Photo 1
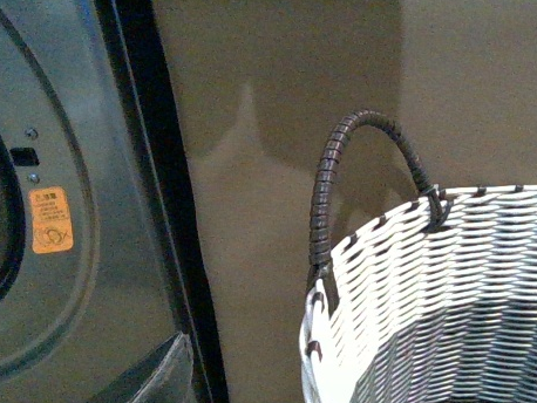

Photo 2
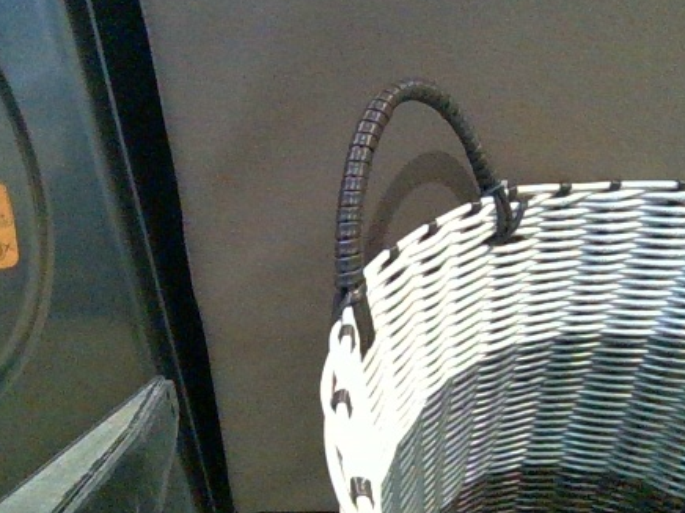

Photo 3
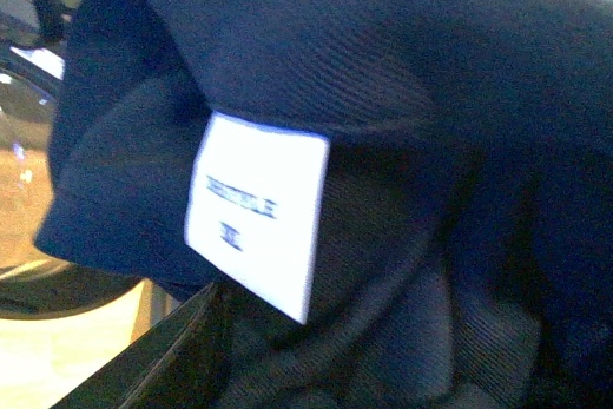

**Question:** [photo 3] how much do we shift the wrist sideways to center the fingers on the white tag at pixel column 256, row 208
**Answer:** left by 2.5 centimeters

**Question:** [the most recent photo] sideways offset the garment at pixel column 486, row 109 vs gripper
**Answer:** right by 0.7 centimeters

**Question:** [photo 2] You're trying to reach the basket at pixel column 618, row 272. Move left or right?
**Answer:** right

